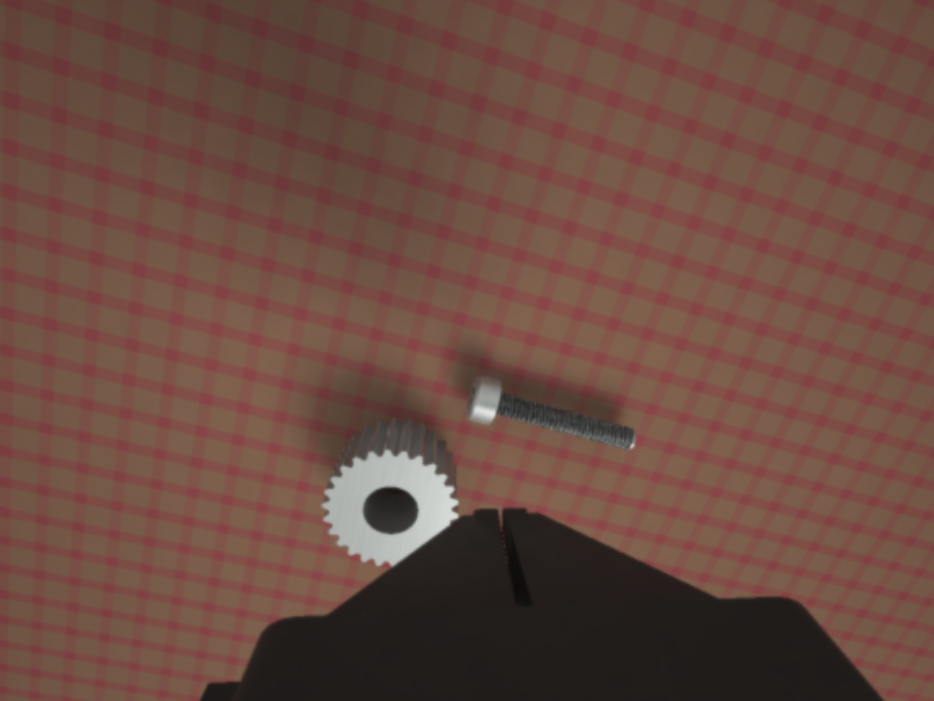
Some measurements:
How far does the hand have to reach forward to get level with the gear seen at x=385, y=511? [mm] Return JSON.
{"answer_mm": 39}
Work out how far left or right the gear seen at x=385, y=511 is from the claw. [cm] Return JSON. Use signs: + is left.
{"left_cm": 3.5}
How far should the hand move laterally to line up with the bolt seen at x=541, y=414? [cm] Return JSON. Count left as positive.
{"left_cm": -1.7}
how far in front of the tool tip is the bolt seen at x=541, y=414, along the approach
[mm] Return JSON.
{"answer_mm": 42}
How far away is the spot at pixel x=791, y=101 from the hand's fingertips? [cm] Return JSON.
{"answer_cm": 14.6}
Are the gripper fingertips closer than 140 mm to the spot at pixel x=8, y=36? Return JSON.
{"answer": false}
